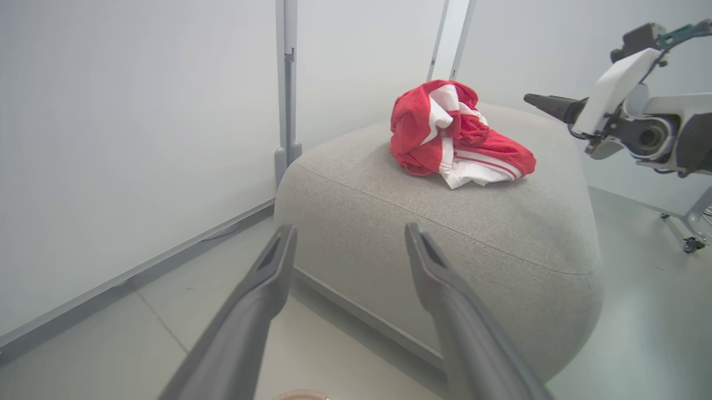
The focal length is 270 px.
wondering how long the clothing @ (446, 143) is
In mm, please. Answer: Probably 191 millimeters.
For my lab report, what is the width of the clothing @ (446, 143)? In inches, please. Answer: Looks like 5.1 inches.
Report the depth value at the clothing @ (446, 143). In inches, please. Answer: I'd say 16.9 inches.
